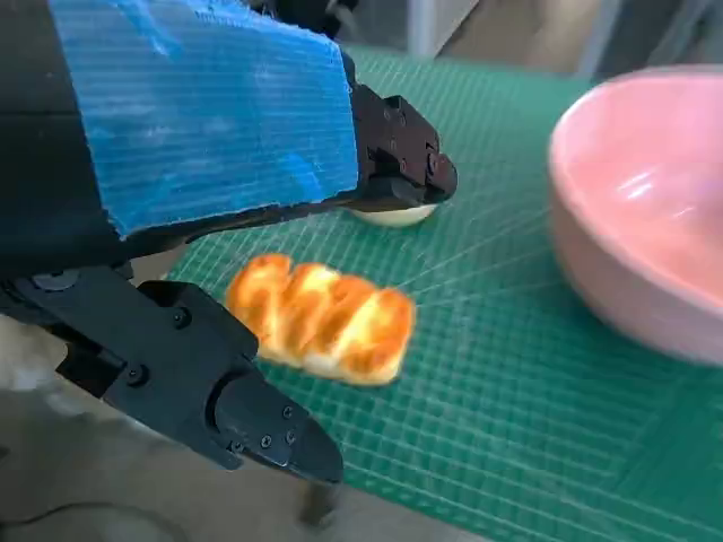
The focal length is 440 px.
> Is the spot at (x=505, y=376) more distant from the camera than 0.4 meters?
no
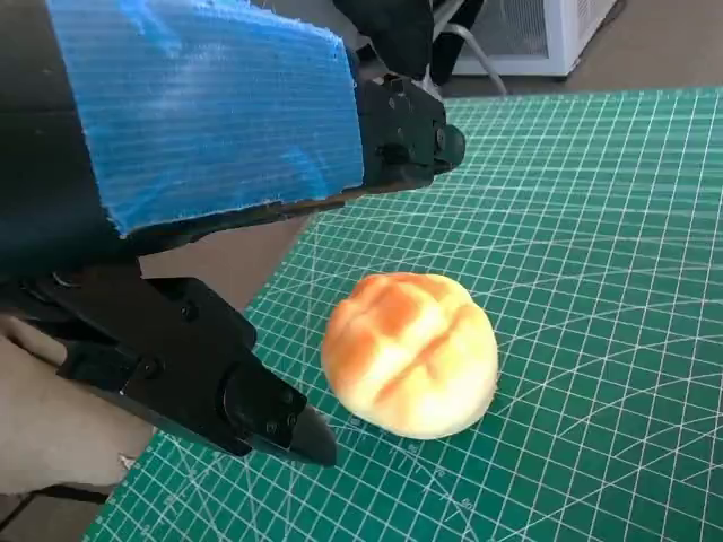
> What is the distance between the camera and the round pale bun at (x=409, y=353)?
around 0.17 meters
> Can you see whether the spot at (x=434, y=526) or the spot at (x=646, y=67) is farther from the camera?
the spot at (x=646, y=67)
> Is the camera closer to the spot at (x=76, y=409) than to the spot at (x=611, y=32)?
yes
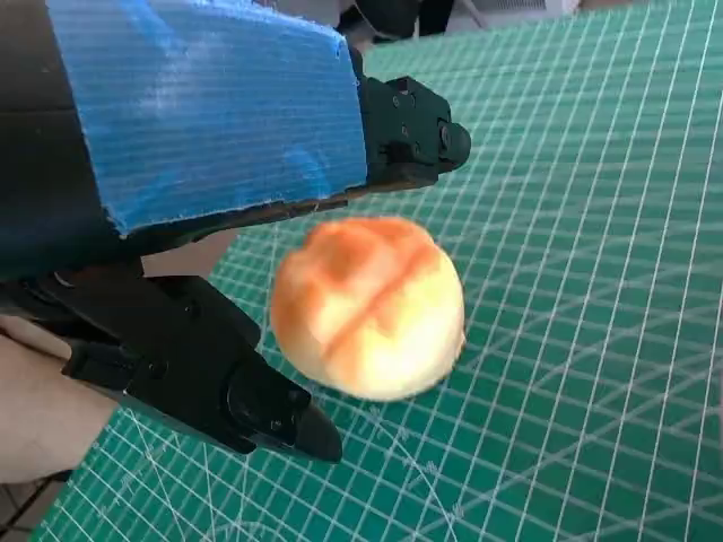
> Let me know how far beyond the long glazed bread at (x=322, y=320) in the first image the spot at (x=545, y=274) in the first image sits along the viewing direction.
around 0.06 meters
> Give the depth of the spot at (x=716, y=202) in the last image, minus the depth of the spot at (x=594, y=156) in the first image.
-0.11 meters
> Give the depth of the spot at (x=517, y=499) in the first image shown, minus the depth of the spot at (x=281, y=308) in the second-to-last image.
-0.06 meters
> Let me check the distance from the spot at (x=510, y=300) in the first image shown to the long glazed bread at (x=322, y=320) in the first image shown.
around 0.13 meters
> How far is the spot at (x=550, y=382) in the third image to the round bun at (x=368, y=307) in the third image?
around 0.07 meters
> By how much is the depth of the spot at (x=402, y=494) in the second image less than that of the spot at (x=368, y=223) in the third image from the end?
0.16 meters
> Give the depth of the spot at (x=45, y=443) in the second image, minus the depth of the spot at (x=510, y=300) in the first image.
0.26 meters
